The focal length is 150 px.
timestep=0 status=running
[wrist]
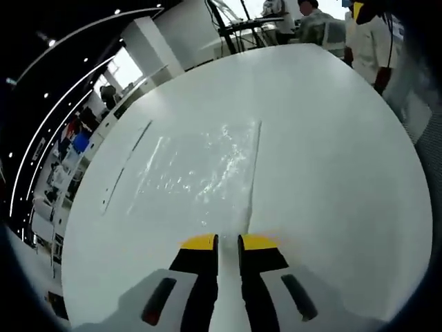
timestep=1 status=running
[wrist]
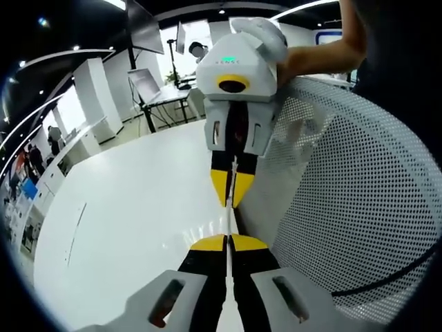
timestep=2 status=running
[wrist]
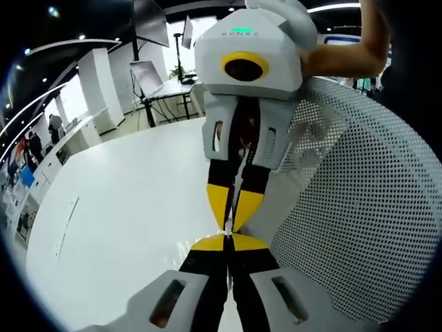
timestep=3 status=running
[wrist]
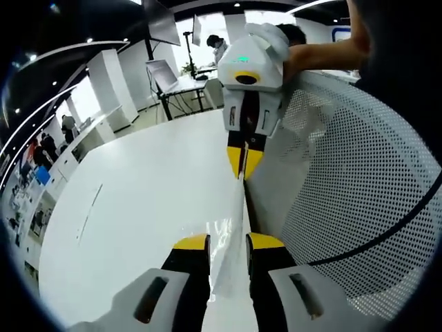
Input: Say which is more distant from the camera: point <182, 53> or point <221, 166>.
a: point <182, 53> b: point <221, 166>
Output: a
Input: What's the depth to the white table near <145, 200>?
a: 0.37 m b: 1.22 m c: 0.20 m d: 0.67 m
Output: a
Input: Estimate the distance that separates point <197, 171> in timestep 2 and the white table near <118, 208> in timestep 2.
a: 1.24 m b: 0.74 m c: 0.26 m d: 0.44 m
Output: c
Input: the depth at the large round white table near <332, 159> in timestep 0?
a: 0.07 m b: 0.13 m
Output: b
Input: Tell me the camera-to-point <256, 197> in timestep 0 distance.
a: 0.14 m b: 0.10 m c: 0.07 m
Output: a
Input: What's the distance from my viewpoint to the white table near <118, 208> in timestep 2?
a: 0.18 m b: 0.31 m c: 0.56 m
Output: b
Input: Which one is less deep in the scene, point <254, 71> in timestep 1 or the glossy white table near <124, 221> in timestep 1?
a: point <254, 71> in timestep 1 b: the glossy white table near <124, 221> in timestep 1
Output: a
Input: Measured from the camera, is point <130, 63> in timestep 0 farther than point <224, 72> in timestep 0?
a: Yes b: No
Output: a
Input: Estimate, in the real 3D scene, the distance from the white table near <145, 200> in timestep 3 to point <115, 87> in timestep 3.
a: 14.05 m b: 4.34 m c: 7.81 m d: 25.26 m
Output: b
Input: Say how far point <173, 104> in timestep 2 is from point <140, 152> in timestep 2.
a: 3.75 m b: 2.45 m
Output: b
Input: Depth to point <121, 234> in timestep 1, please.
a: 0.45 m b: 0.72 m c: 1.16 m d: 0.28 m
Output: d
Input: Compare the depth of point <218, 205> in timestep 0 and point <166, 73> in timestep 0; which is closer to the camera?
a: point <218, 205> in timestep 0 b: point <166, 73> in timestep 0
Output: a
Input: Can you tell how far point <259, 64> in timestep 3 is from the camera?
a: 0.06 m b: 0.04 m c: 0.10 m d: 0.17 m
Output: c
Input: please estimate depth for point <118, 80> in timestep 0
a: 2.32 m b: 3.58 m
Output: b
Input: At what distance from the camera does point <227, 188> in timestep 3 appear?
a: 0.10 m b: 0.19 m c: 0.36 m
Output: c
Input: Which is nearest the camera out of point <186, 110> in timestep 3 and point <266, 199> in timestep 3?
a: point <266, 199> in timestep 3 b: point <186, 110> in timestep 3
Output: a
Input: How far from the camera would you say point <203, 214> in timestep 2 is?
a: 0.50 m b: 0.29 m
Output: b
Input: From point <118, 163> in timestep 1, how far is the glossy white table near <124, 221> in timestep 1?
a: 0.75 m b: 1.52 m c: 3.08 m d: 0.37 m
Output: d
